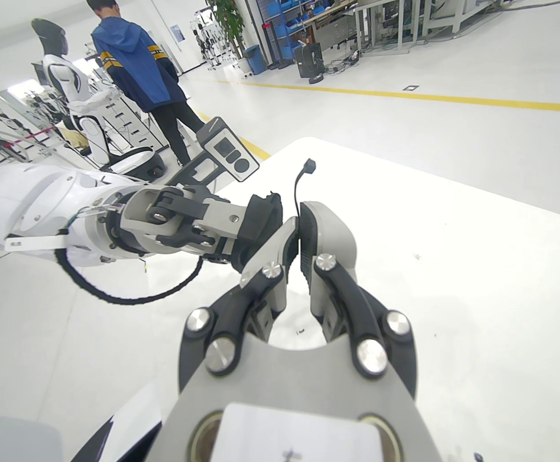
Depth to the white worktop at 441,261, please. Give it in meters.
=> Close to 0.280 m.
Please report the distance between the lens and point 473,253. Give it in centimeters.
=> 27.1 cm, roughly.
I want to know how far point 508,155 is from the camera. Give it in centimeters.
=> Estimated at 105.4 cm.
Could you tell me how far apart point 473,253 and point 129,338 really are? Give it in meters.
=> Roughly 1.817 m.
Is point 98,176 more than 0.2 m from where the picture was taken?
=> Yep.
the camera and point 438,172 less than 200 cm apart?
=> Yep.
